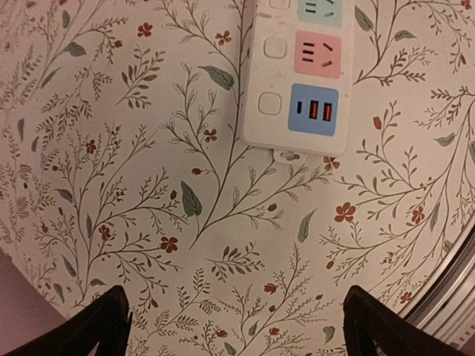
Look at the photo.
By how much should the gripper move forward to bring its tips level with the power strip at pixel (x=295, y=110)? 11.0 centimeters.
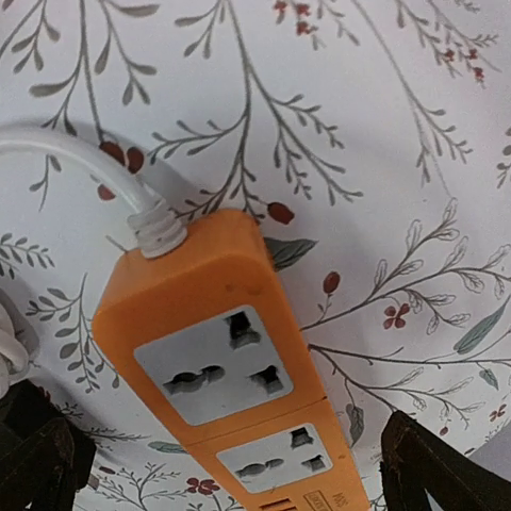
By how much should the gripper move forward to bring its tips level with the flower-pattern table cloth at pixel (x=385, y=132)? 4.2 centimeters.
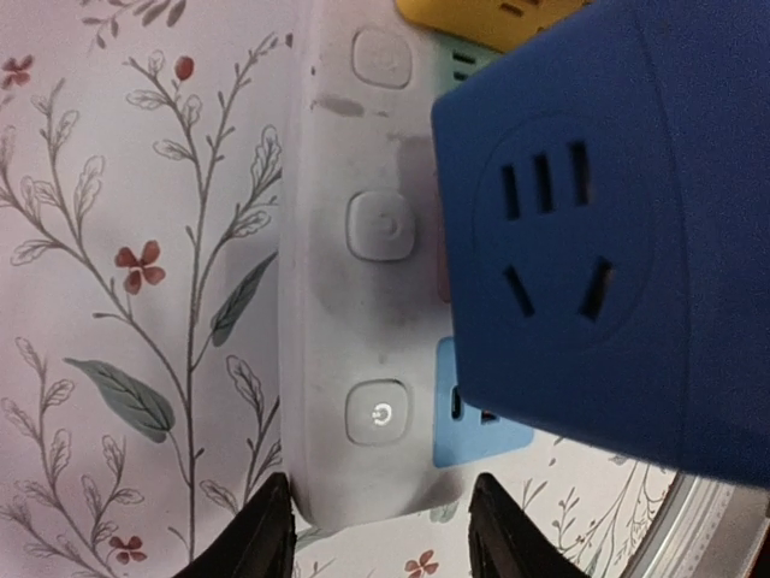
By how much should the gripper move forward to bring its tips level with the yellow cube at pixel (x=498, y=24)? 4.3 centimeters.
